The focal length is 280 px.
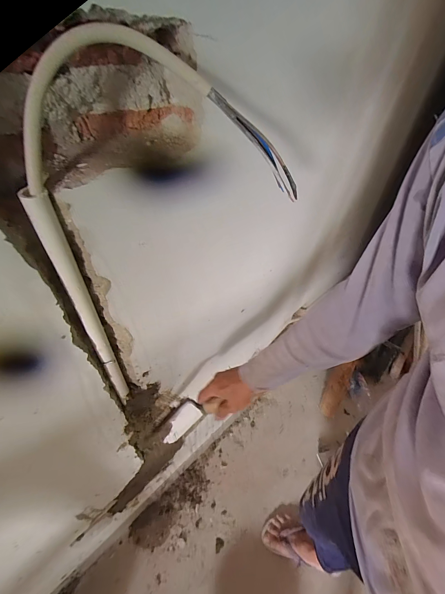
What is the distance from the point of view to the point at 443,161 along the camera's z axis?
188 millimetres

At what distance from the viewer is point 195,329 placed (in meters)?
0.524

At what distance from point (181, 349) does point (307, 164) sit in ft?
1.327

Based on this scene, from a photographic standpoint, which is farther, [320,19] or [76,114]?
[320,19]

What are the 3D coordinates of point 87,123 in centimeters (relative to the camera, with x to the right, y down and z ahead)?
(-12.7, -16.4, 26.3)

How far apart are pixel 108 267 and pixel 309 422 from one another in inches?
45.29

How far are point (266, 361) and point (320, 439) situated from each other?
2.852ft

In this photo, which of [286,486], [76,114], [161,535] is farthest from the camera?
[286,486]

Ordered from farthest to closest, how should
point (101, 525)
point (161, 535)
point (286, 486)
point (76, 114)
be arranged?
point (286, 486)
point (161, 535)
point (101, 525)
point (76, 114)

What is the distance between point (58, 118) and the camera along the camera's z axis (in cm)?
24.2

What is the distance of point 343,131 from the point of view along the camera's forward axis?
52.0 centimetres

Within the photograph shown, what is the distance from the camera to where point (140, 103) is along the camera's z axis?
10.86 inches

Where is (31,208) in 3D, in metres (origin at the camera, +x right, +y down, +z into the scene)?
(-0.154, -0.071, 0.225)

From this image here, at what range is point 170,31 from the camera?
234 millimetres

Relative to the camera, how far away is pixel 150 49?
0.669 ft

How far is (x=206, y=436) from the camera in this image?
3.305 ft

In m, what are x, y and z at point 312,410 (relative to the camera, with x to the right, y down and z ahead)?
(0.389, 0.491, 1.201)

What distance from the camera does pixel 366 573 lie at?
0.967 ft

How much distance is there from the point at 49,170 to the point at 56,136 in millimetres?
34

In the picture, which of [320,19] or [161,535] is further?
[161,535]

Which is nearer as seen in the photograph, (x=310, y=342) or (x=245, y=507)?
(x=310, y=342)

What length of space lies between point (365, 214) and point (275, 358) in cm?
67.4

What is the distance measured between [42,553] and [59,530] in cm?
5.9
